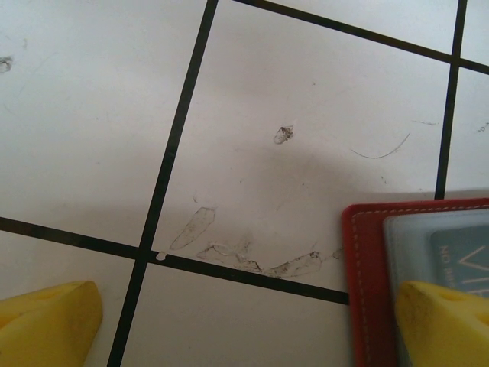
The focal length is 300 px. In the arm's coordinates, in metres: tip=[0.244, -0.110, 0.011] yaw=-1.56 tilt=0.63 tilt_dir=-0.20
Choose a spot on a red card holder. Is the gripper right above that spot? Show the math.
Red card holder: at (367, 274)
Where the gripper would land: (244, 291)
Offset right in the image ≈ 0.042 m
Offset up in the image ≈ 0.005 m
Image right, in the arm's axes = (cos(yaw), sin(yaw)) = (cos(-1.56), sin(-1.56)) = (0.011, -1.000)
Image up, in the arm's axes = (-sin(yaw), cos(yaw)) = (1.000, 0.011)
Move = offset right × image right + offset up × image up = 0.042 × (0.011, -1.000) + 0.005 × (1.000, 0.011) = (0.005, -0.042) m
Goal = tip + move = (0.244, -0.110) + (0.005, -0.042) = (0.249, -0.152) m
Length of the move = √(0.005² + (-0.042)²) = 0.042 m
Lined up (within 0.02 m)? 0.042 ≥ 0.02, so no
